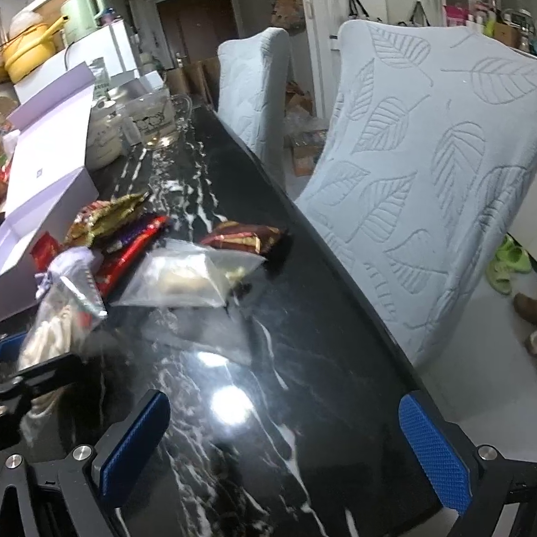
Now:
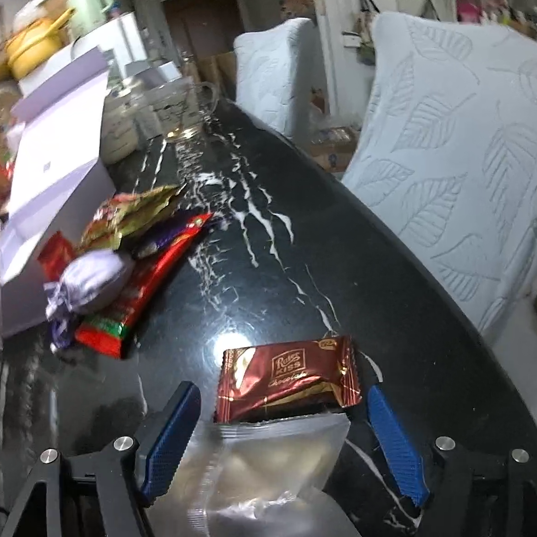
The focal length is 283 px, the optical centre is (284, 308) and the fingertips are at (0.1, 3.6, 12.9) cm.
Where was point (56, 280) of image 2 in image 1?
[44, 271]
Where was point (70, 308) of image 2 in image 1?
[53, 293]
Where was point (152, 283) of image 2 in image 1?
[117, 272]
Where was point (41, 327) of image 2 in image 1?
[31, 310]
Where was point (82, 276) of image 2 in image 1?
[63, 267]
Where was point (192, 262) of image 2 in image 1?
[149, 256]
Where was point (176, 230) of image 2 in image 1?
[138, 231]
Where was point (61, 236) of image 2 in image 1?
[49, 235]
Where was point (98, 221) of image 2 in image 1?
[78, 224]
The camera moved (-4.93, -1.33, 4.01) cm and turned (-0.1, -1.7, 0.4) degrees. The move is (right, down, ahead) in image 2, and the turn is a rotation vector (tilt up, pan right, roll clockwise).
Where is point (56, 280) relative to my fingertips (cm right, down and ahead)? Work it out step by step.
Match in image 1: (44, 271)
Lens distortion: too large to triangulate
Depth by eye ≈ 16.6 cm
Right of the camera ≈ -17.7 cm
Down from the camera ≈ -2.2 cm
From the fingertips = (right, down, depth) - fingertips = (-17.7, -2.2, 16.6) - (0.1, 3.6, 12.9) = (-17.8, -5.8, 3.7) cm
Would closing now pinch that exact spot? no
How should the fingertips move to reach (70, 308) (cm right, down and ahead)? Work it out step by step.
Match in image 1: (53, 293)
Lens distortion: too large to triangulate
Depth by eye ≈ 15.4 cm
Right of the camera ≈ -14.7 cm
Down from the camera ≈ 0.0 cm
From the fingertips = (right, down, depth) - fingertips = (-14.7, 0.0, 15.4) - (0.1, 3.6, 12.9) = (-14.8, -3.6, 2.5) cm
Would closing now pinch that exact spot? no
